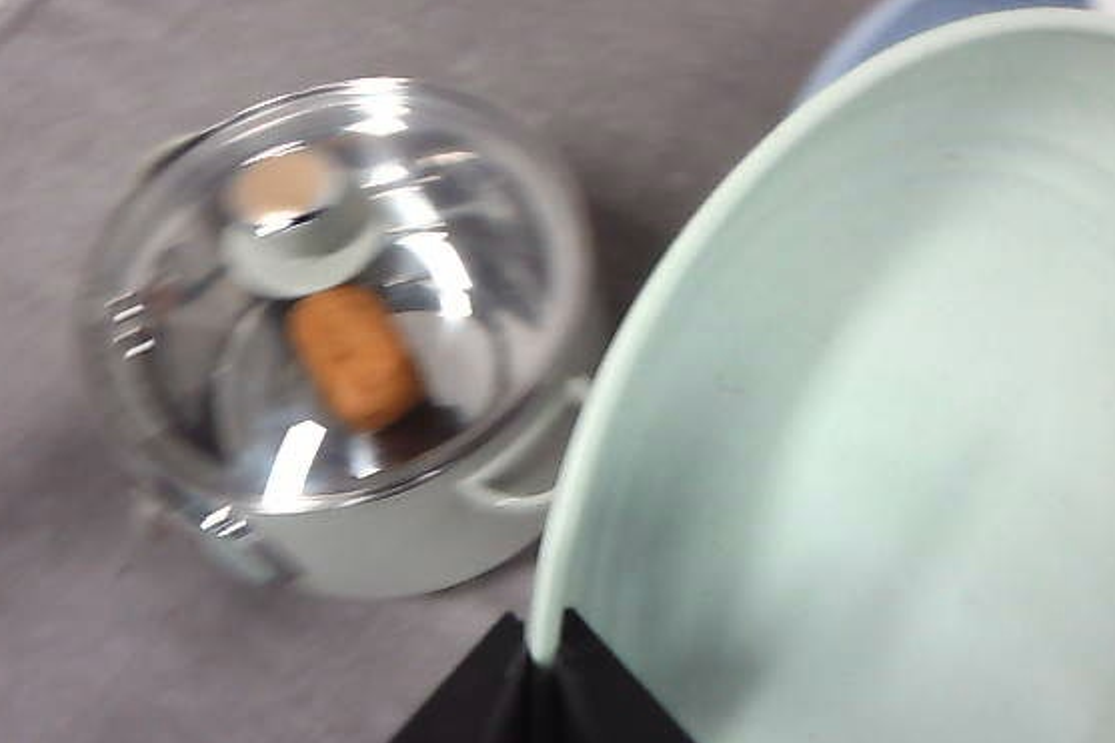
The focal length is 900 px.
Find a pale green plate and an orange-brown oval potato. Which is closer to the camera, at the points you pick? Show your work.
Pale green plate: pixel (855, 517), depth ≈ 16.6 cm
Orange-brown oval potato: pixel (345, 337), depth ≈ 44.6 cm
Comparison: 16.6 < 44.6
Closer: pale green plate
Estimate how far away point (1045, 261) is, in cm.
16.6
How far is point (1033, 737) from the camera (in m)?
0.180
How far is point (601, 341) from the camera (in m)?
0.424
